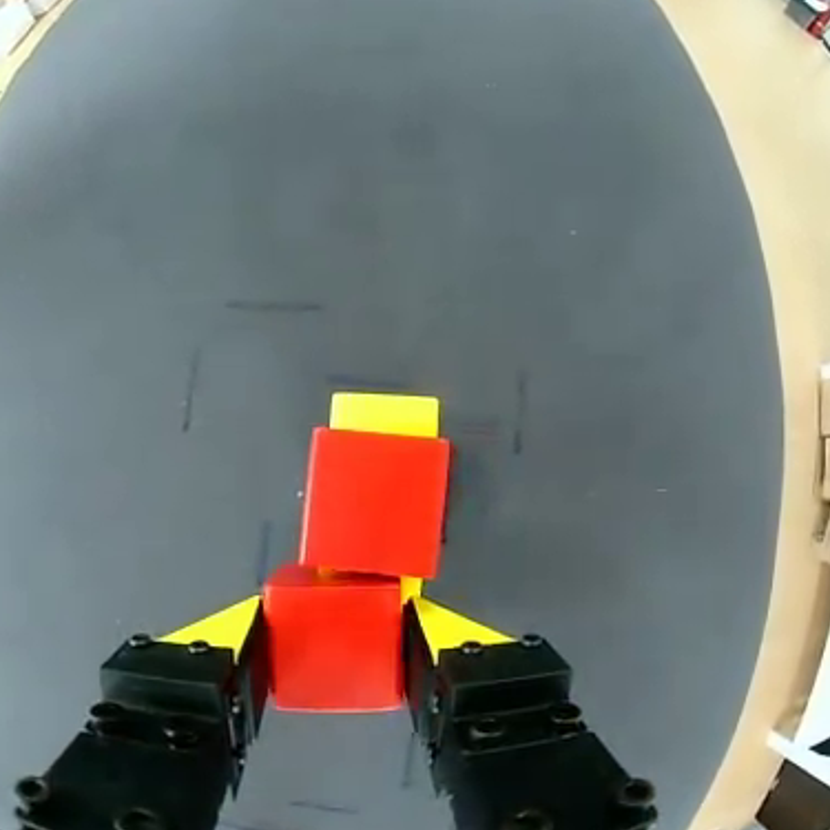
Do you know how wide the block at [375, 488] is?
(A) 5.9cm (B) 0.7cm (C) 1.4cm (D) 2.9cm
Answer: D
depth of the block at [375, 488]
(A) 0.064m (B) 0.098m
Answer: B
